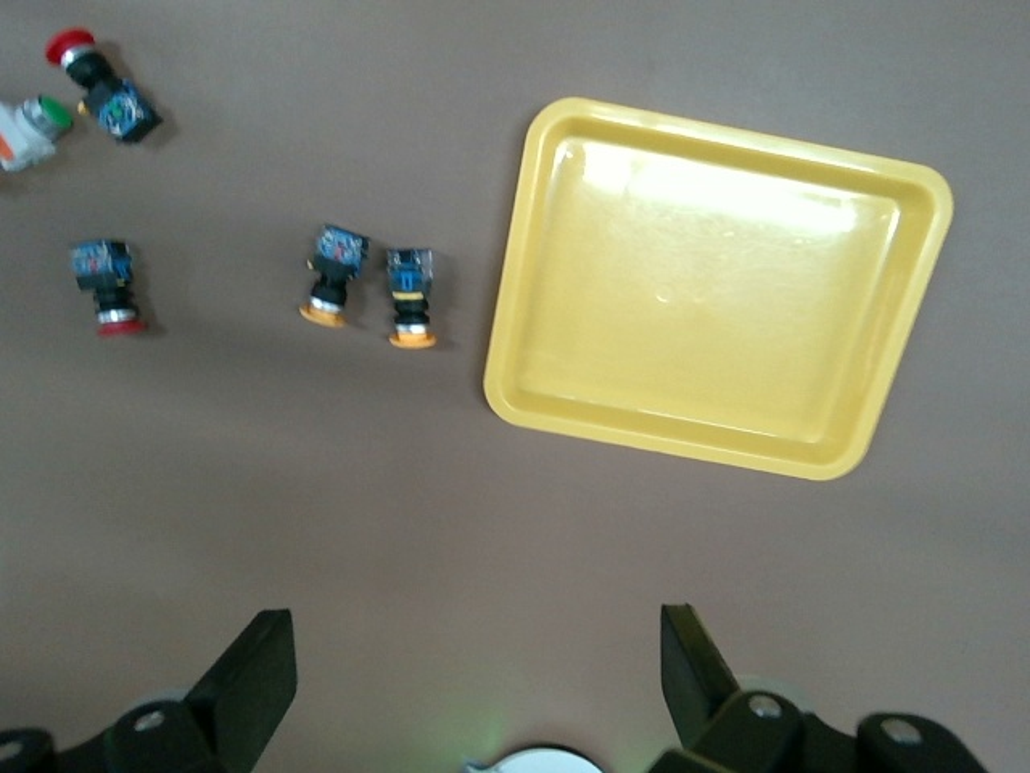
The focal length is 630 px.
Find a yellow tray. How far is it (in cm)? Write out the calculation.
Position in the image: (713, 285)
Edges: (508, 254), (908, 330)
Apparent size = √((908 − 508)² + (330 − 254)²) = 407 px
Actual size ≈ 33.0 cm
Distance from the camera = focal length × actual size / apparent size = 630 × 33.0 / 407 = 51.1 cm
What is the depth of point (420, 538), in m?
0.605
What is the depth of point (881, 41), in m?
0.465
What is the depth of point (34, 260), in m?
0.547
